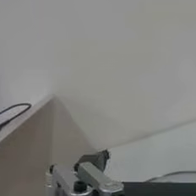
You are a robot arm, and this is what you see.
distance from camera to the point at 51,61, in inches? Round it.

About 29 inches.

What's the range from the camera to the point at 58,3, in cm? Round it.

About 69 centimetres.

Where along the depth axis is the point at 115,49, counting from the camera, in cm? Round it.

About 69 centimetres.

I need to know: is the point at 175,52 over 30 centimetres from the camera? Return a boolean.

True

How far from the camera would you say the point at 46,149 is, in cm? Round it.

About 83 centimetres.

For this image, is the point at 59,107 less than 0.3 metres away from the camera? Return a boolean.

False

